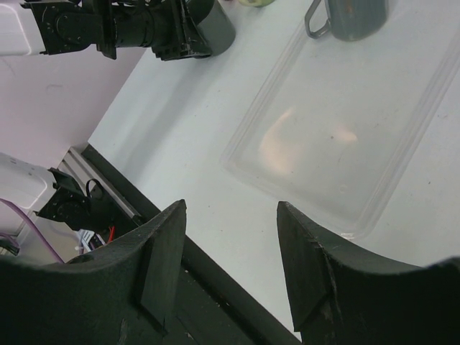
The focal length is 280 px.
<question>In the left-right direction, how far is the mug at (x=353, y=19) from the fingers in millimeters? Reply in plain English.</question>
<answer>With respect to the gripper tips, the lateral displacement of the mug at (x=353, y=19) is 174 mm to the right.</answer>
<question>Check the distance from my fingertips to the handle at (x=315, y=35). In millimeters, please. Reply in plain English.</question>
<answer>Right now, the handle at (x=315, y=35) is 432 mm from the gripper tips.</answer>
